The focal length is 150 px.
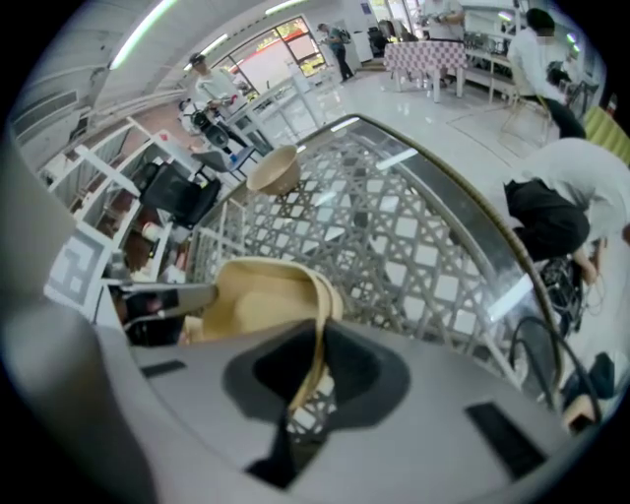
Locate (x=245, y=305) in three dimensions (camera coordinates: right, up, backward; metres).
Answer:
(-0.095, -0.075, -0.173)

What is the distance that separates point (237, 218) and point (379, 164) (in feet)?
1.09

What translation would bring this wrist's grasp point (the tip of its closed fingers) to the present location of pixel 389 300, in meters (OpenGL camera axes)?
(0.082, -0.003, -0.038)

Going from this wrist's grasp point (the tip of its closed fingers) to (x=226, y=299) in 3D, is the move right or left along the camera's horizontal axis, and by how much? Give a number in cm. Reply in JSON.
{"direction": "left", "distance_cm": 11.6}

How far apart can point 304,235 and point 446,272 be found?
19.2 centimetres

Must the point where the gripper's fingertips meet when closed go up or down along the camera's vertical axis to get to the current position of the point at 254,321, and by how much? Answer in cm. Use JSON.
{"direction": "down", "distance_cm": 3.6}

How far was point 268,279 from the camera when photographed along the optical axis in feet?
0.56

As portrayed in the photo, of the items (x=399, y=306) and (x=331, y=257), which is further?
(x=331, y=257)

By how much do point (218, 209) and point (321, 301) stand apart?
0.46m

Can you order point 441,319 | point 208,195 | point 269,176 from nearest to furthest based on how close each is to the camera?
point 441,319 < point 269,176 < point 208,195

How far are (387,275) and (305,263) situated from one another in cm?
10.9

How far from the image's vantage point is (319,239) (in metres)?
0.21

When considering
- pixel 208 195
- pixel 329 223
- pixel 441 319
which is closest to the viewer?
pixel 441 319

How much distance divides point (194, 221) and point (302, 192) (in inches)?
53.35

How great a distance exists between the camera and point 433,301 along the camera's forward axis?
123 millimetres

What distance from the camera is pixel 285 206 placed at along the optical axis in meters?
0.28

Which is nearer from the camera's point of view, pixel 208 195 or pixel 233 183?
pixel 208 195

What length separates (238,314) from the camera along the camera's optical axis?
0.567 ft

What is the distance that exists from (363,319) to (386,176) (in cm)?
20.3

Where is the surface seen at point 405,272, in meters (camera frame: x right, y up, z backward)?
(0.094, -0.026, -0.147)

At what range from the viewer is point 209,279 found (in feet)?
0.99

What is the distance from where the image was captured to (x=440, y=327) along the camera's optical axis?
0.364 ft

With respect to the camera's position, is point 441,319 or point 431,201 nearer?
point 441,319

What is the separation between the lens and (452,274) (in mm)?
123

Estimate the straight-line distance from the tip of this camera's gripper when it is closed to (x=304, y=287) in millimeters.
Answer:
48

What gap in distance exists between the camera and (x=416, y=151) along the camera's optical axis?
0.19m

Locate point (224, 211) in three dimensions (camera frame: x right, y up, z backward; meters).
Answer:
(-0.273, 0.108, -0.380)
